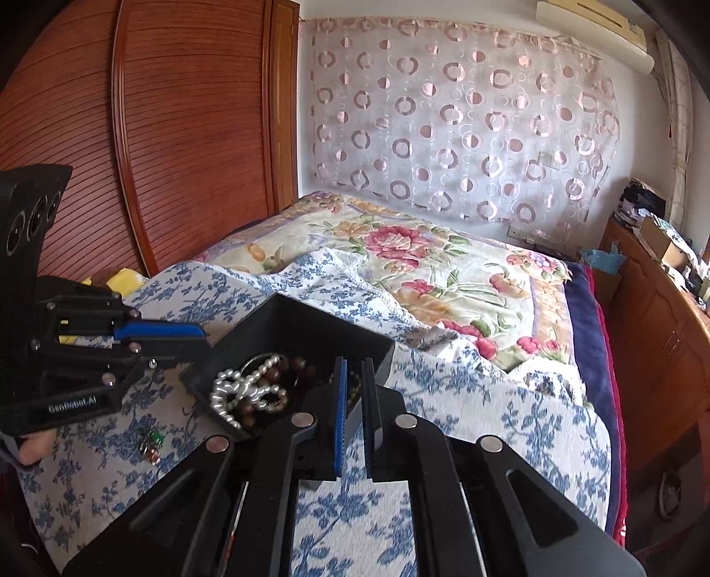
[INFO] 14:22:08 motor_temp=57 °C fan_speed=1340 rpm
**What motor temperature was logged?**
57 °C

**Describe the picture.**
A bedroom with a floral-covered bed, wooden furniture and a patterned curtain, with black grippers around an open box of beaded jewellery in the foreground.

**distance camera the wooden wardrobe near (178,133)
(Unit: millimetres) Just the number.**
677

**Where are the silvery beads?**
The silvery beads are in the black open box, next to some brown beads.

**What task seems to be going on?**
Grippers seem to be handling beaded jewellery, perhaps putting it into or taking it out of a box.

